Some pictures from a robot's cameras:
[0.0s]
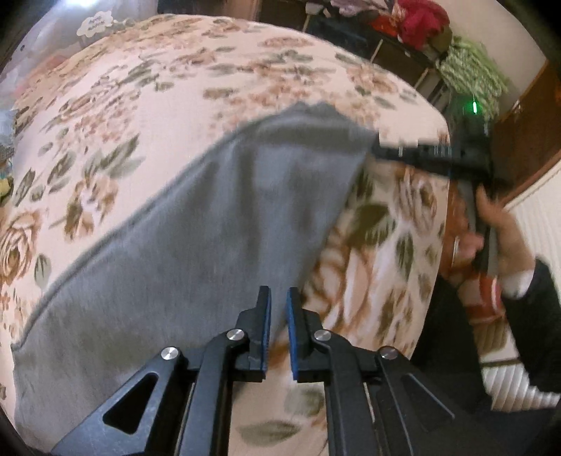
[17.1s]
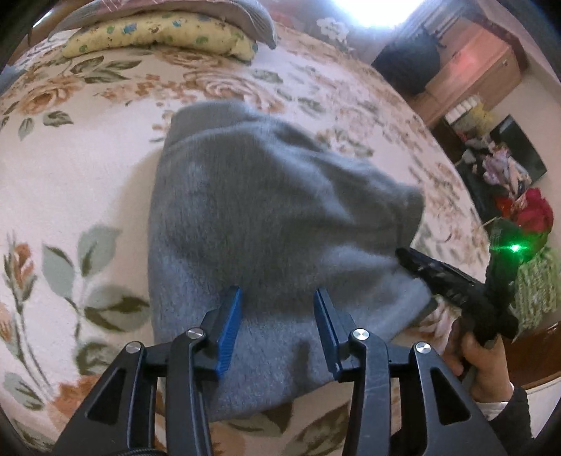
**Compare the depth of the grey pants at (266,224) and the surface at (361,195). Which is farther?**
The surface at (361,195)

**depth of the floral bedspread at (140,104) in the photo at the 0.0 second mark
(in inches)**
Roughly 10.5 inches

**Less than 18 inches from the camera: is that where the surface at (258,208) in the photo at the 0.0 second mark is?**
Yes

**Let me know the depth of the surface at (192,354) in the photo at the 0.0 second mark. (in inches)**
Roughly 2.8 inches

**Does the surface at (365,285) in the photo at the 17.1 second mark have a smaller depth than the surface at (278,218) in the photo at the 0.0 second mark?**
Yes

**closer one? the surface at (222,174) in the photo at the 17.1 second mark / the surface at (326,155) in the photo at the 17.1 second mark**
The surface at (222,174) in the photo at the 17.1 second mark

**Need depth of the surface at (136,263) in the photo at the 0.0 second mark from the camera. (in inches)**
Roughly 6.1 inches

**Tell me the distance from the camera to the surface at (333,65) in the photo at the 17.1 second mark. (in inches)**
Roughly 25.8 inches

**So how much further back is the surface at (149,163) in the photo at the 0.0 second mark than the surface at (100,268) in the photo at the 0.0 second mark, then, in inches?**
Roughly 3.1 inches

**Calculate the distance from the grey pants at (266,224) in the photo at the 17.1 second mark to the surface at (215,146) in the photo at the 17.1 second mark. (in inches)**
Roughly 2.7 inches

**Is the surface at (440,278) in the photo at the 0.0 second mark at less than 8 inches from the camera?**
No

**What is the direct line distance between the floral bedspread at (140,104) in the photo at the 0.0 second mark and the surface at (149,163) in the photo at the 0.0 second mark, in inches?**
Roughly 6.5 inches

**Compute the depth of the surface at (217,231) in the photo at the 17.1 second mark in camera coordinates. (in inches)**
Roughly 5.1 inches

